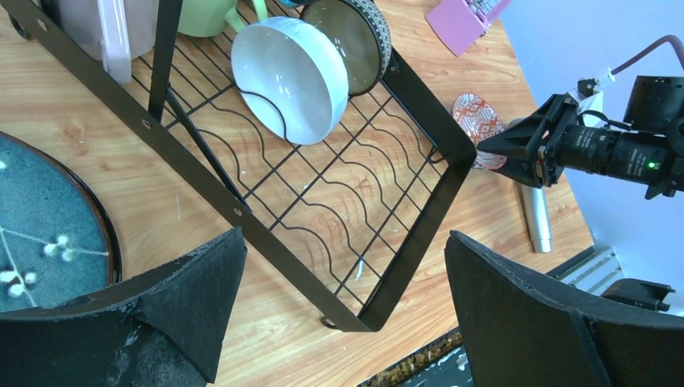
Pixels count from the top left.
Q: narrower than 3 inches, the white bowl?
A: No
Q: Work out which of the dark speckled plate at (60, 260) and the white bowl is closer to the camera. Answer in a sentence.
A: That would be the dark speckled plate.
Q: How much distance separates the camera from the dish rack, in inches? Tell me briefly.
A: Roughly 15.7 inches from the viewpoint.
